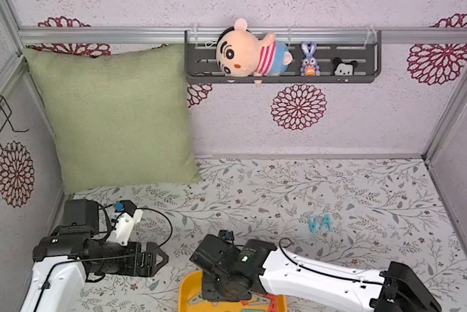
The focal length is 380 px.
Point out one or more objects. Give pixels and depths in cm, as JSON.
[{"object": "small blue rabbit figure", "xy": [310, 66], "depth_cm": 92.0}, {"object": "cartoon boy plush doll", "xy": [241, 52], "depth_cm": 86.2}, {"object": "black white mouse figure", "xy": [341, 68], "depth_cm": 93.6}, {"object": "green cushion", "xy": [120, 119], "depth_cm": 99.0}]
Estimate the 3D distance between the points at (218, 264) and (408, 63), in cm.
80.5
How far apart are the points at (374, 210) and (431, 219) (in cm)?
15.8
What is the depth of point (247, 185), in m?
1.177
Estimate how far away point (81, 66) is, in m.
0.935
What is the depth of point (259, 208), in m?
1.115
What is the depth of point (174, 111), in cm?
100.8
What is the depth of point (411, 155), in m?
1.275
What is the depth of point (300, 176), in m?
1.208
